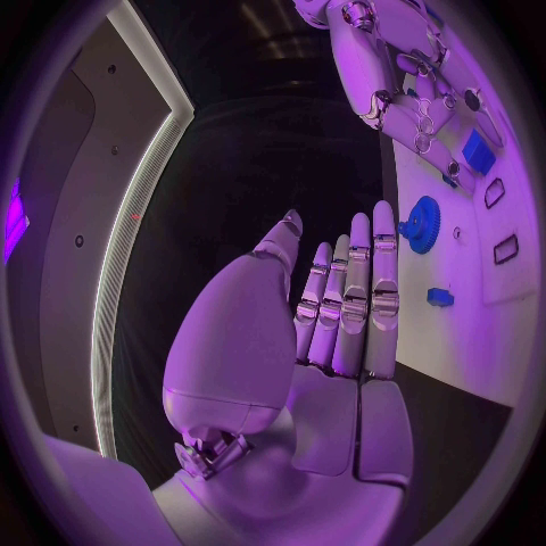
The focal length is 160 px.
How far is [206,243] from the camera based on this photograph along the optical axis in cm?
70.4

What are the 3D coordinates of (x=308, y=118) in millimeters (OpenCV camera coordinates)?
(187, -692, 683)

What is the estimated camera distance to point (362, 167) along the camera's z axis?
571 millimetres

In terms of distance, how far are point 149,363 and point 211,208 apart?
0.809 metres

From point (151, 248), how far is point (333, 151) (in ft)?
3.781

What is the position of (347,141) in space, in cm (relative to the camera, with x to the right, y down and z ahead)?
(35.6, -52.5, 60.7)

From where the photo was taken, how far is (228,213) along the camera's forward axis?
704 mm

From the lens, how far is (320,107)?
675 mm

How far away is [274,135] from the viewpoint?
2.366 ft

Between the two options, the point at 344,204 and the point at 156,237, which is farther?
the point at 156,237

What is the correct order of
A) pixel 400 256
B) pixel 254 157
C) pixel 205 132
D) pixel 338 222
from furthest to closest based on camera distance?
pixel 205 132 → pixel 254 157 → pixel 338 222 → pixel 400 256

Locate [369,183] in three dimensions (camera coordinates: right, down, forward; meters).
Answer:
(0.407, -0.316, 0.555)

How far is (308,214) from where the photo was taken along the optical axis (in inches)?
23.71

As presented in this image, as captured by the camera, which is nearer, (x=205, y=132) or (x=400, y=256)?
(x=400, y=256)

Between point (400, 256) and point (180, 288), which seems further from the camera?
point (180, 288)

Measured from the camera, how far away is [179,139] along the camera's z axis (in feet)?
3.409

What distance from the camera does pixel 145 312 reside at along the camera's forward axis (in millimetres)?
747

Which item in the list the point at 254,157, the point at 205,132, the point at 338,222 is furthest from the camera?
the point at 205,132

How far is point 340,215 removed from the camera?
56.8cm

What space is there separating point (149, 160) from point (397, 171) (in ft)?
5.156

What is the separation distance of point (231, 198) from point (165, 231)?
48.3 centimetres

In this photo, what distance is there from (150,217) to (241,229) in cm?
81.8

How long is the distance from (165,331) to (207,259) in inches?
15.74
